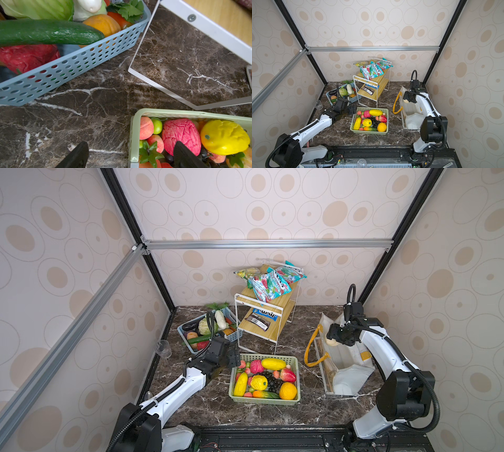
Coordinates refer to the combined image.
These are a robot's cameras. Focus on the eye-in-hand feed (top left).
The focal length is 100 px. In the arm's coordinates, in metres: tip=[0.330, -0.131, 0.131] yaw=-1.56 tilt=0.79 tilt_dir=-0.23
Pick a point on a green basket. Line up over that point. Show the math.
Green basket: at (190, 113)
Going straight down, the gripper lands at: (115, 134)
Gap right in the image ~ 0.110 m
Gap up in the image ~ 0.035 m
Image right, in the arm's axes = (cos(yaw), sin(yaw)) = (cos(-1.56), sin(-1.56)) = (0.011, -1.000)
Image up, in the arm's axes = (-sin(yaw), cos(yaw)) = (1.000, 0.011)
Move = gap right * image right + gap up * image up = 0.110 * (0.011, -1.000) + 0.035 * (1.000, 0.011) = (0.036, -0.110) m
Target = tip + move = (0.330, -0.131) + (0.036, -0.110) = (0.366, -0.241) m
Length of the move = sqrt(0.036**2 + (-0.110)**2) = 0.116 m
Lined up to begin with (within 0.02 m)? 0.116 >= 0.02, so no
